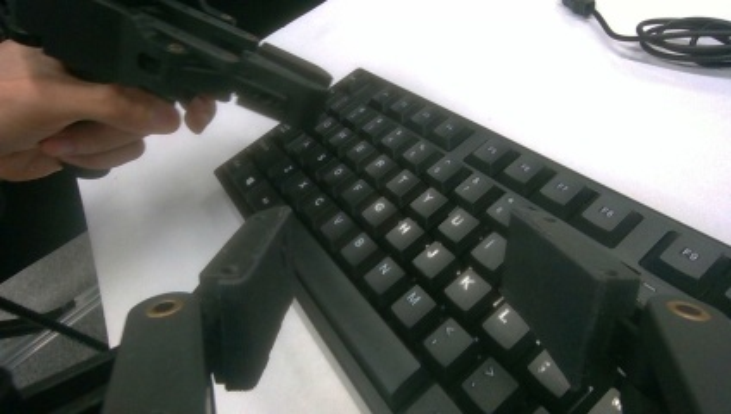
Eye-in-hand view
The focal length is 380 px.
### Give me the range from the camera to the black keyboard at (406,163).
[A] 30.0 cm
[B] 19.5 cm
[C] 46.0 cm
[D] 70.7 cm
B

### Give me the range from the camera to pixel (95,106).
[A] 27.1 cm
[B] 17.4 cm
B

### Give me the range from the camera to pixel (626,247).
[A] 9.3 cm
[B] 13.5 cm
B

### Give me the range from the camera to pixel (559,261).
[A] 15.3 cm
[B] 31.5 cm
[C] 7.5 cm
C

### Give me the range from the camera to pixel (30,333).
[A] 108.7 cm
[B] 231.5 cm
A

